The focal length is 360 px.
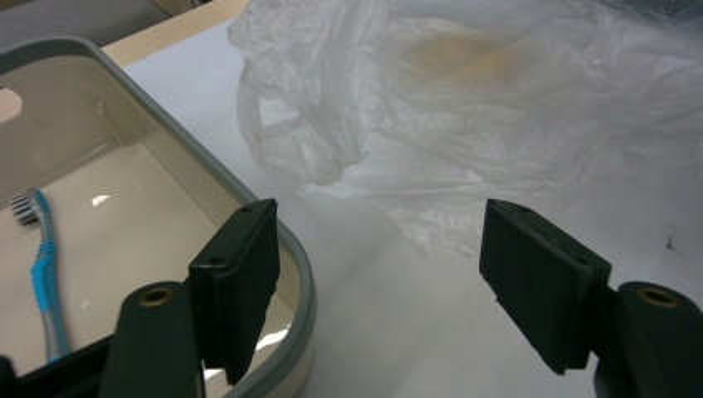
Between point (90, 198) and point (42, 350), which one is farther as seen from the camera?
point (90, 198)

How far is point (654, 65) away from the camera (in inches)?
13.22

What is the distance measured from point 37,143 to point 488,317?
1.081ft

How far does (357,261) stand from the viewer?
23.1cm

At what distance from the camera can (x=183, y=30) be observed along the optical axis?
44.0 cm

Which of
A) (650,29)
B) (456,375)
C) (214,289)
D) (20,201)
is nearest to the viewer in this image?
(214,289)

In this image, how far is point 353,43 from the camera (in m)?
0.17

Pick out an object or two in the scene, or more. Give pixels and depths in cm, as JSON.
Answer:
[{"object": "bag", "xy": [465, 108], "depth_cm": 31.0}, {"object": "toothbrush", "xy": [45, 274], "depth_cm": 21.7}]

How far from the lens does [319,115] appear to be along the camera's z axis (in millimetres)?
166

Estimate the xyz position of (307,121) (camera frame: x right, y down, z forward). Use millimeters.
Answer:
(-20, -36, 167)

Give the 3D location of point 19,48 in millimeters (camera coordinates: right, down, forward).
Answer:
(-210, -95, 226)

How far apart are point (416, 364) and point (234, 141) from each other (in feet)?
0.71

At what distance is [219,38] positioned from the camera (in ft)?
1.28

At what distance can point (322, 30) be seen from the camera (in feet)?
0.55

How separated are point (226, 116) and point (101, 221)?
4.99 inches

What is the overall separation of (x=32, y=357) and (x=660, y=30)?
22.97 inches

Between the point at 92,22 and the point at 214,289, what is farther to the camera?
the point at 92,22

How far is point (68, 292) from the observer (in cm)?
22.0
